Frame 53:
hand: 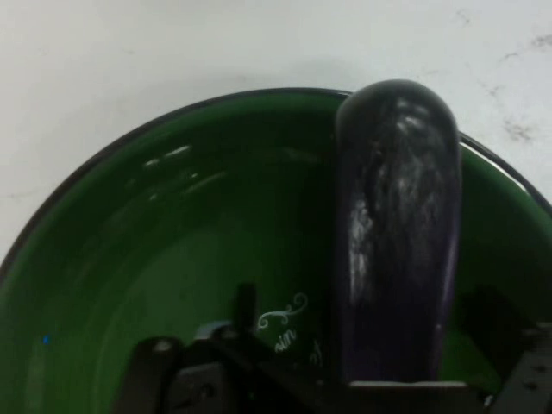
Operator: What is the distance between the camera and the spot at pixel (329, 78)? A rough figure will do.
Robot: 228 millimetres
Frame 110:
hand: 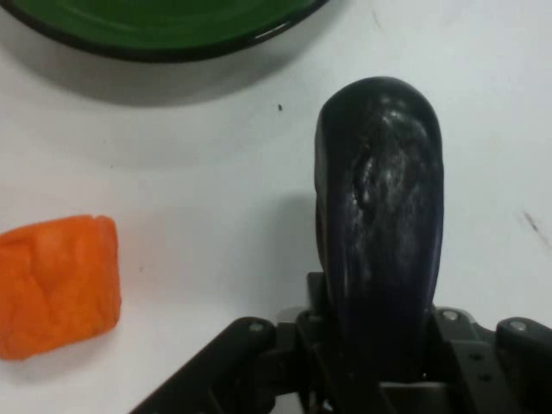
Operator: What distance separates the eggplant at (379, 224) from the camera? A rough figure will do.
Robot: 131 millimetres
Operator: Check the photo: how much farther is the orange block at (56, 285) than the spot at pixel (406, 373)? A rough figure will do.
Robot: 60 millimetres
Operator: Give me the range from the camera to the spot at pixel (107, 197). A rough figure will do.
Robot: 236 millimetres
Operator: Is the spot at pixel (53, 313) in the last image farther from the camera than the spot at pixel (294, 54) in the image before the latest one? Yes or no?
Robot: no
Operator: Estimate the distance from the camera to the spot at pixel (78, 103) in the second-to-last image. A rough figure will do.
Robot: 235 millimetres
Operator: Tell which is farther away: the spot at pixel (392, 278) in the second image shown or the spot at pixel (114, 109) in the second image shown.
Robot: the spot at pixel (114, 109) in the second image shown
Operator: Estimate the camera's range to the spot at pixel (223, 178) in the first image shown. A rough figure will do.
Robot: 214 millimetres
